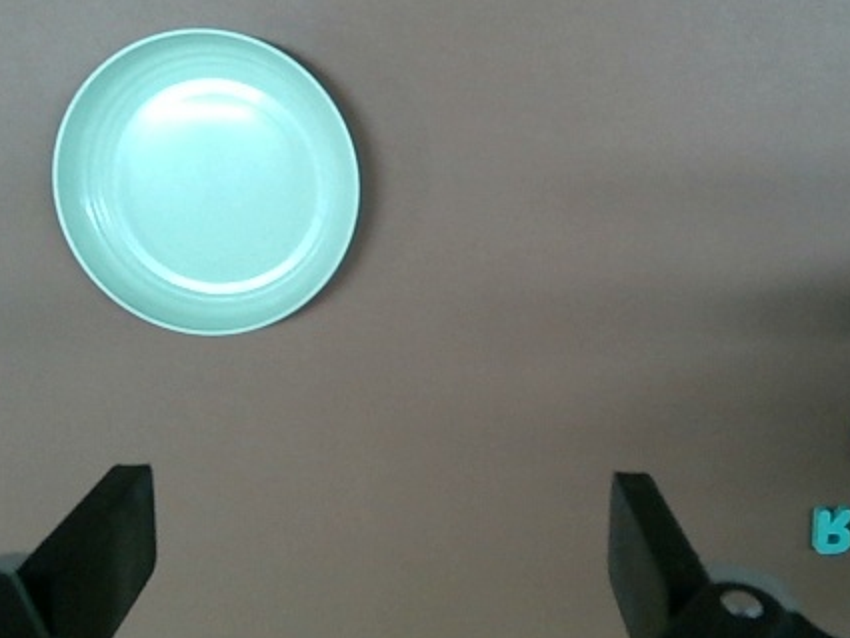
The real width of the mint green plate at (207, 173) is roughly 19.9 centimetres.
